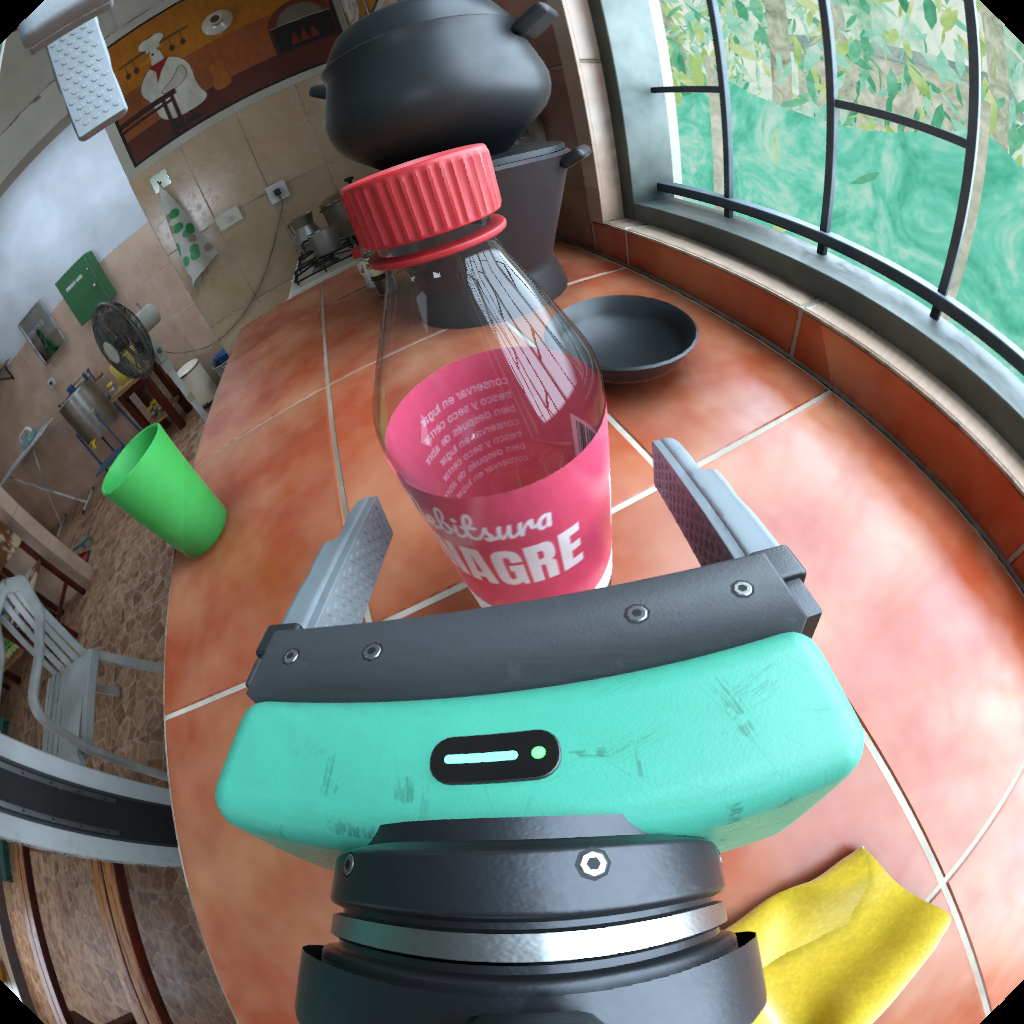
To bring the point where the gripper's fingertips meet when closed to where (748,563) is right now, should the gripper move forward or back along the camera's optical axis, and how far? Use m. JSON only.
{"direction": "back", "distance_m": 0.092}

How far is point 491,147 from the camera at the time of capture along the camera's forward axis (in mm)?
285

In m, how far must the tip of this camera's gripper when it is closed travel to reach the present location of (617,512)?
0.096

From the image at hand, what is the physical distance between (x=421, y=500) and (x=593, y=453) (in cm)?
5.0

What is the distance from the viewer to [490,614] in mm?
78

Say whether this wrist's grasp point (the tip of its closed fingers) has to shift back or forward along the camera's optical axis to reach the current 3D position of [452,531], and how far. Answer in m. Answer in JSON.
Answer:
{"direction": "back", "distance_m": 0.041}

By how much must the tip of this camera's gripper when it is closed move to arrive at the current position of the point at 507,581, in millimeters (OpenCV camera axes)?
(-3, 33, -21)

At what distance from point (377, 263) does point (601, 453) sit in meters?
0.079

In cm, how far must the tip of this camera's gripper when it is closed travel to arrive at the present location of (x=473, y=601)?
8.6

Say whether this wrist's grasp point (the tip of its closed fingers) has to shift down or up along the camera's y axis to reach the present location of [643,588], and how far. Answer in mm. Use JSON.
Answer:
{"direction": "down", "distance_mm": 23}

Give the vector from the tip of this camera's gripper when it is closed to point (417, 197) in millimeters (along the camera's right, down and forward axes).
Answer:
(-19, -51, -102)

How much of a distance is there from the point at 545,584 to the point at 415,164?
13.0cm

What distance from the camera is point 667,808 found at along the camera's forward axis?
0.134 feet

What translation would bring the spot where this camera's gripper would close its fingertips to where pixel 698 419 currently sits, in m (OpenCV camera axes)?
(0.130, -0.056, 0.104)

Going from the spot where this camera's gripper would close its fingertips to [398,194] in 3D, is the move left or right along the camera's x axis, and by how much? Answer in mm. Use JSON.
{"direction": "left", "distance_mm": 23}

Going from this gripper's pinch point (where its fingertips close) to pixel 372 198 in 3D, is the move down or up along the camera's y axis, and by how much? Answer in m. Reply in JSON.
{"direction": "up", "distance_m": 0.052}

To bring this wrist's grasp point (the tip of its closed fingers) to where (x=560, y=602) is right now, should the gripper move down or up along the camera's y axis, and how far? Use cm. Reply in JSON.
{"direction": "down", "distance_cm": 2.6}

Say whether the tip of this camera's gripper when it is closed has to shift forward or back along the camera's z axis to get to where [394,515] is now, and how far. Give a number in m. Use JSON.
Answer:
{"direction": "forward", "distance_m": 0.109}

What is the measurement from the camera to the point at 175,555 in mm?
308

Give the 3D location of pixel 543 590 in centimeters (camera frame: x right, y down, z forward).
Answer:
(1.1, 2.8, 15.0)
